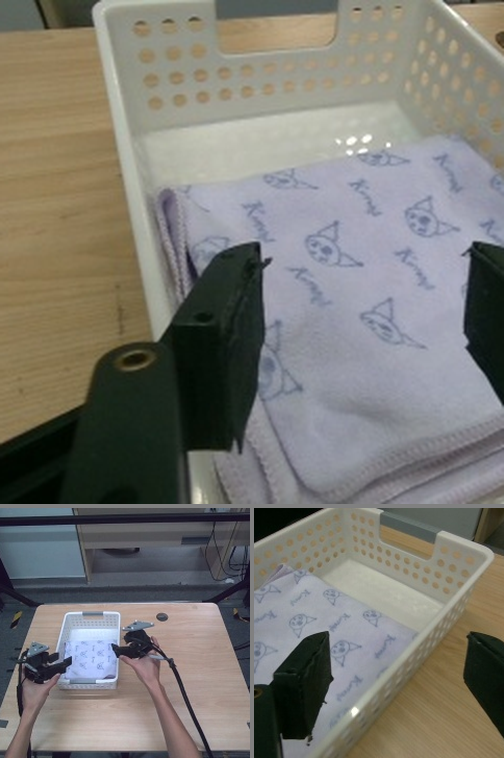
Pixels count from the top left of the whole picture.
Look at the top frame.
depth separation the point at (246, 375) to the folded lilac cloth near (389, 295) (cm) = 11
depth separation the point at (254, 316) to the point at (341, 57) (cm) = 21
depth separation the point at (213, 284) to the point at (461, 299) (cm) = 11
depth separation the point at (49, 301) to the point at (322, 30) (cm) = 18
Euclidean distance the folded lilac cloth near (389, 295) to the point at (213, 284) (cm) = 13
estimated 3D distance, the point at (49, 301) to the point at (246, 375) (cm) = 18
